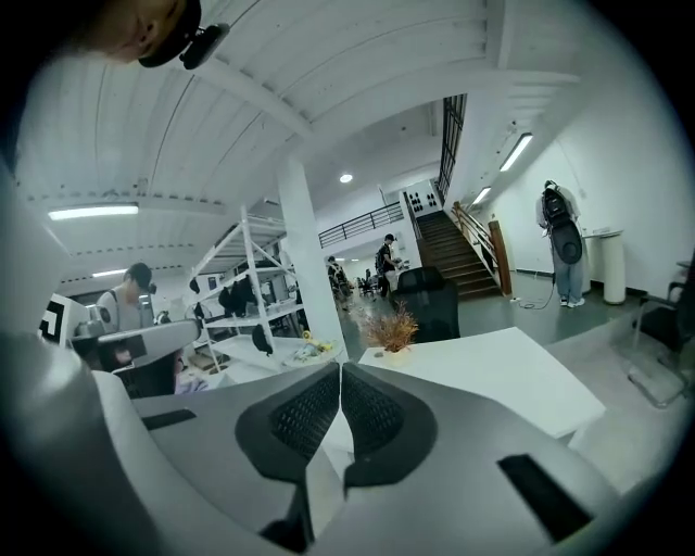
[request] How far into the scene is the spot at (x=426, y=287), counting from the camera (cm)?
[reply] The camera sees the spot at (x=426, y=287) at a depth of 114 centimetres.
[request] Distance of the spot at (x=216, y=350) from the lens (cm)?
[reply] Along the camera's viewing axis, the spot at (x=216, y=350) is 197 centimetres out.
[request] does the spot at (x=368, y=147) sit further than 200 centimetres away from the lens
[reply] yep
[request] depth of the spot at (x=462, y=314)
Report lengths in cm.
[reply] Measured from the camera, the spot at (x=462, y=314) is 213 centimetres away.
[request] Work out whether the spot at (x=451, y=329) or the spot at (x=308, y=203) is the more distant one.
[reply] Checking the spot at (x=451, y=329) against the spot at (x=308, y=203), the farther from the camera turns out to be the spot at (x=308, y=203).
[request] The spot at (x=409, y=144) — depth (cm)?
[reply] The range from the camera to the spot at (x=409, y=144) is 463 centimetres.
